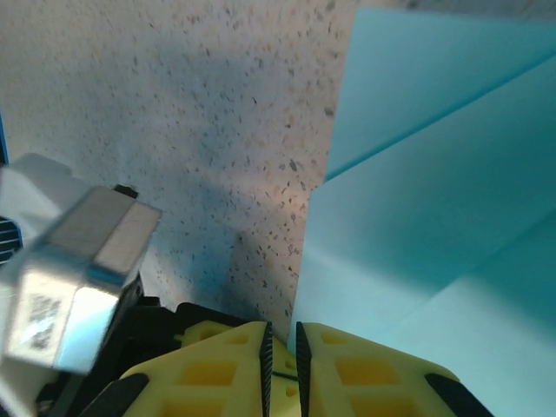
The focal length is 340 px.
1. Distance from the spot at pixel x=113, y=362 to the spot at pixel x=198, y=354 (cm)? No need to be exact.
8 cm
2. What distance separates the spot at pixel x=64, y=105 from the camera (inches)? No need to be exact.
12 in
